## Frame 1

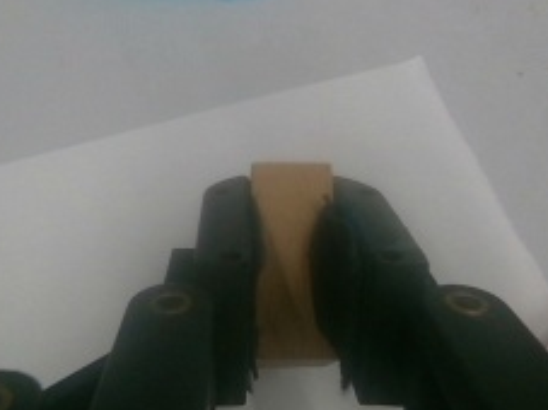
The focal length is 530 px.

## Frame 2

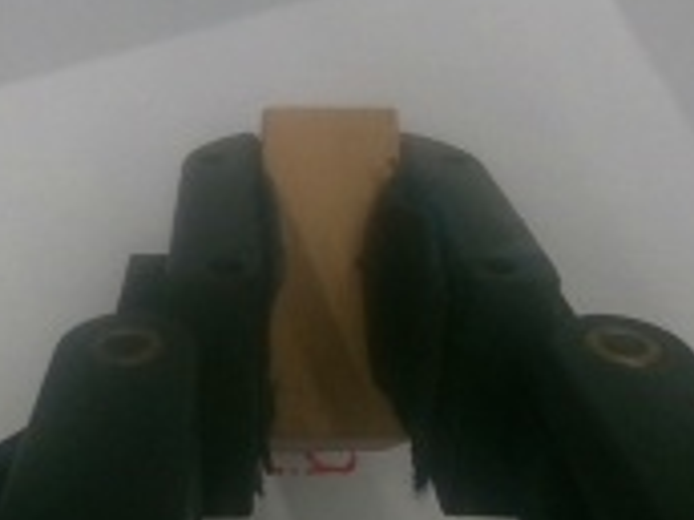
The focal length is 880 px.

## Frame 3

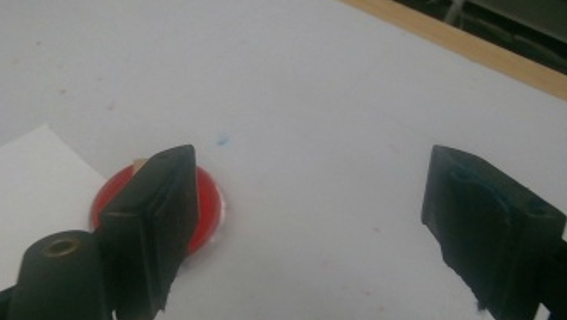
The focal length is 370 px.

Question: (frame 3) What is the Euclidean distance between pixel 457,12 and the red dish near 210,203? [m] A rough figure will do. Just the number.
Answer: 1.59

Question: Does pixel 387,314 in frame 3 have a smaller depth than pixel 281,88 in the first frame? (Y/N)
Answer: N

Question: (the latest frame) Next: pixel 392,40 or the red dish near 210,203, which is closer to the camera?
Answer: red dish near 210,203

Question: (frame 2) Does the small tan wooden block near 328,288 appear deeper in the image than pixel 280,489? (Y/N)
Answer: N

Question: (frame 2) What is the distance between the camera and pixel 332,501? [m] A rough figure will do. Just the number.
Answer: 0.12

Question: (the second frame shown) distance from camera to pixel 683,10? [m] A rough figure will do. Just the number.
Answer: 0.15

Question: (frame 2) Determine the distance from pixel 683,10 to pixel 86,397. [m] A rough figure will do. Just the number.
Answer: 0.13

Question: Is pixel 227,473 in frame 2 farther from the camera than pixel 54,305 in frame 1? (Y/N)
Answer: N

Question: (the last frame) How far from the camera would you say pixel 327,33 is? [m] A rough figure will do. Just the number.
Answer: 0.40

